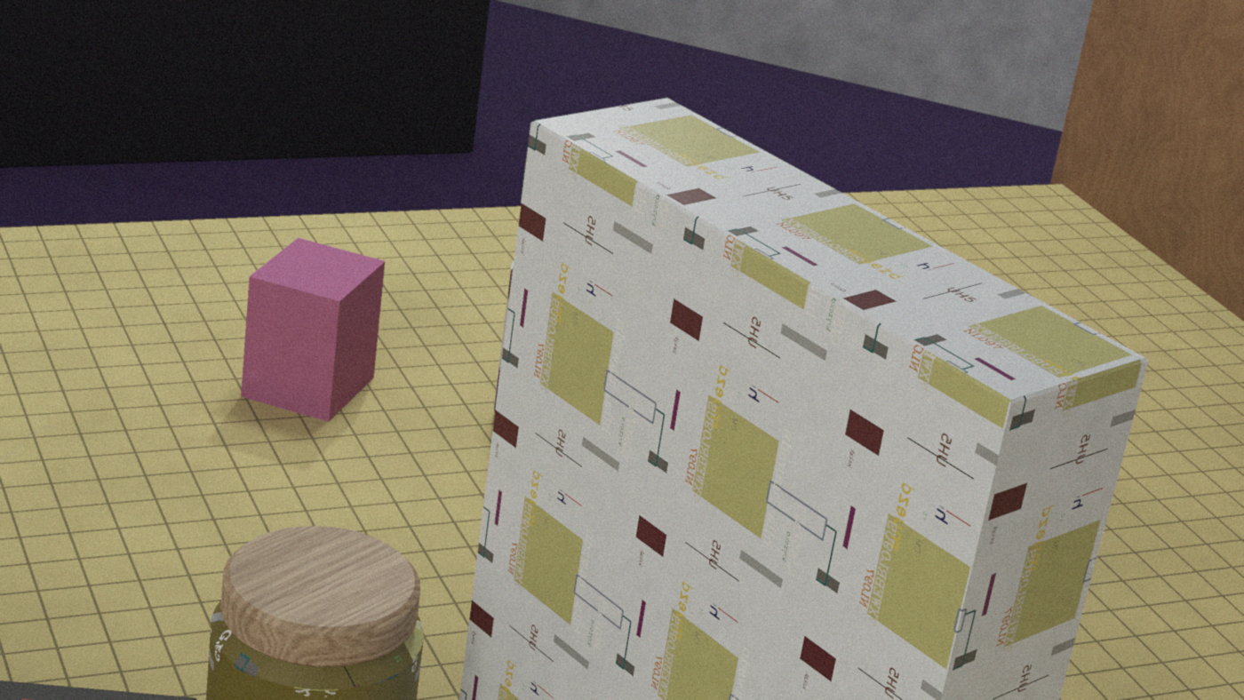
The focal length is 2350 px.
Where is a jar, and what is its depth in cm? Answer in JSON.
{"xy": [316, 620], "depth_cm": 71.3}
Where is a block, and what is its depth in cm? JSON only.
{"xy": [312, 329], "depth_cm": 106.6}
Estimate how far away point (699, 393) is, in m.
0.652
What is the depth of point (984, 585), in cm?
59.2
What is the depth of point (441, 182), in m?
3.626
